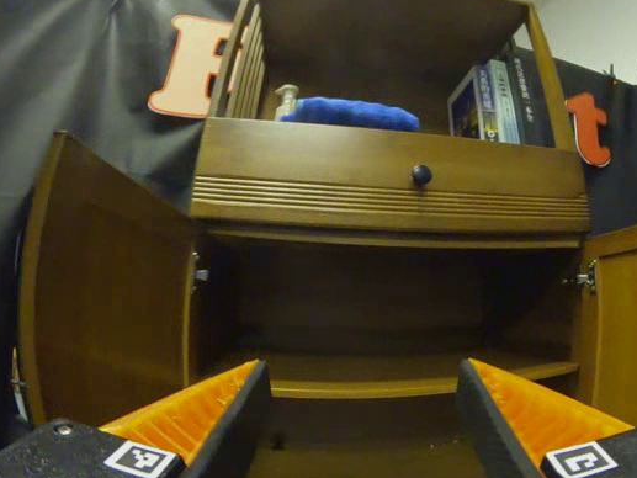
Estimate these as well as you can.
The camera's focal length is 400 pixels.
Between pixel (143,118) and the brown wooden shoe cabinet at pixel (388,196), the one that lies farther from the camera is pixel (143,118).
Of pixel (154,373) and the blue cloth at pixel (350,112), the one nearer the lens is pixel (154,373).
Checking pixel (180,324) against pixel (81,276), the one with less depth is pixel (81,276).
Pixel (111,350) lies at roughly 9.7 inches from the camera.
Along the camera's viewing axis, pixel (182,256) is 16.3 inches out.
